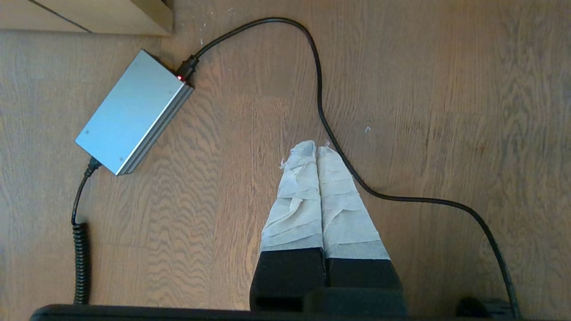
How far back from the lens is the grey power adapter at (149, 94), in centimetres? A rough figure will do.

51cm

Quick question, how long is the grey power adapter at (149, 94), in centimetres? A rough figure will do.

21cm

